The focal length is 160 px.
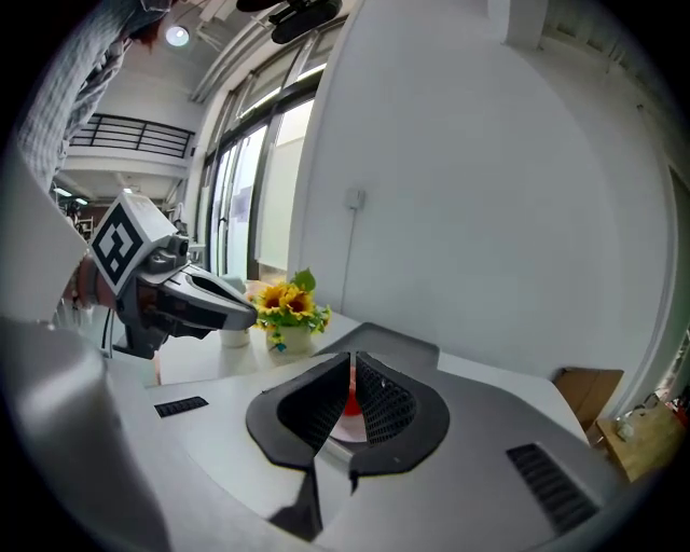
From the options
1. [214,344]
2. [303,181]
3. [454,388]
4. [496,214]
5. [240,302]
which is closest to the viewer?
[240,302]

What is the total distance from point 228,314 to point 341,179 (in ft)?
2.442

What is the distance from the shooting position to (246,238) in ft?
5.461

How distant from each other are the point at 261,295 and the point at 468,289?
25.72 inches

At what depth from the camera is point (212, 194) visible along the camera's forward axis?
2.178 m

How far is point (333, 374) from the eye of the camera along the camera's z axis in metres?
0.084

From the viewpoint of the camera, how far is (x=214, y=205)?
7.178 ft

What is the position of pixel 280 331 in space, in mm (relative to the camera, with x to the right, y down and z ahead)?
(-165, 138, 360)

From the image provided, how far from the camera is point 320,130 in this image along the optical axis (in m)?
0.725

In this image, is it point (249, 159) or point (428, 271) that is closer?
point (428, 271)

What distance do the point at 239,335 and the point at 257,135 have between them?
241.2 cm

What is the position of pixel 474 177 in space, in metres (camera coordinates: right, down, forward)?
(0.449, -0.346, 0.450)

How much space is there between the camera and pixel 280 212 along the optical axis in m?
1.380

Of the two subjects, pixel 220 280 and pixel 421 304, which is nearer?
pixel 220 280

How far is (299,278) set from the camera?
42.8 centimetres

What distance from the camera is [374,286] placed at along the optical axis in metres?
0.683

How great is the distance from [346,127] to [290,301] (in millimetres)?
856
